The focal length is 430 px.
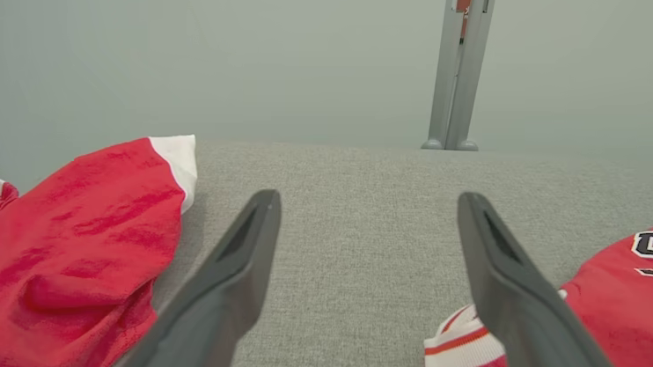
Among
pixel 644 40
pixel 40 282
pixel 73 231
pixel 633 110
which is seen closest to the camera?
pixel 40 282

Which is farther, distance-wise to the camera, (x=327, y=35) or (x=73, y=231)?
(x=327, y=35)

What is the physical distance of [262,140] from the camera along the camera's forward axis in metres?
0.783

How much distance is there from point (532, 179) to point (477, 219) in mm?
333

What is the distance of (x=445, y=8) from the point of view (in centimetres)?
66.2

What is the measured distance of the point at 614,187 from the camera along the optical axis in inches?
14.90

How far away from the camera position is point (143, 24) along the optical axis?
69.5 cm

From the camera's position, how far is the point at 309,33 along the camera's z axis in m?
0.691

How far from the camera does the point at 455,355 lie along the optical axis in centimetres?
18.9

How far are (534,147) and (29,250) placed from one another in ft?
2.498

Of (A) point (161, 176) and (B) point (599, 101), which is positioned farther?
(B) point (599, 101)

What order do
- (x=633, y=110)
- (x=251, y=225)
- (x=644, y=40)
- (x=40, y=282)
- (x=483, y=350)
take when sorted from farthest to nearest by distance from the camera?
(x=633, y=110) → (x=644, y=40) → (x=40, y=282) → (x=483, y=350) → (x=251, y=225)

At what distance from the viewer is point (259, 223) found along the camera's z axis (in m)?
0.095

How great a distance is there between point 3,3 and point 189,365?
2.778ft

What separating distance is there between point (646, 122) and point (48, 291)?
89.5 centimetres

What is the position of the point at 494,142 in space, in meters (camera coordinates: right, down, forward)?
(0.307, -0.076, 0.768)

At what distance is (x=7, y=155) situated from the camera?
81.9 cm

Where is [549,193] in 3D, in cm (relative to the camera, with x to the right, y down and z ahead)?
(19.7, 0.8, 36.7)

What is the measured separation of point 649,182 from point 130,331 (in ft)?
1.479

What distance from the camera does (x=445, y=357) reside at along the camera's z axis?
0.632ft

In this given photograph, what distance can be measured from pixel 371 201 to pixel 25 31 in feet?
2.238

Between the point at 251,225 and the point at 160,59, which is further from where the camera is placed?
the point at 160,59

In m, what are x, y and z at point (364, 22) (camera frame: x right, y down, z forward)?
(0.061, -0.256, 0.677)
